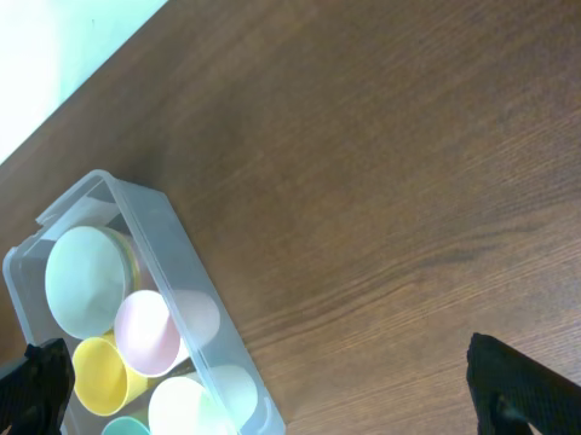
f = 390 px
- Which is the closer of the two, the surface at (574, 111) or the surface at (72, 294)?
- The surface at (574, 111).
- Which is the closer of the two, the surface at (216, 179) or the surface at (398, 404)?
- The surface at (398, 404).
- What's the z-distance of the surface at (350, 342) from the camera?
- About 36.8 centimeters.
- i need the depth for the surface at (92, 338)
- About 37.3 centimeters.
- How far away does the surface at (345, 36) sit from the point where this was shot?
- About 38.6 centimeters.
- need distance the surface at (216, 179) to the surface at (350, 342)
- About 21.9 centimeters.
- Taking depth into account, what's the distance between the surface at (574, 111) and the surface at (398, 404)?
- About 27.6 centimeters.
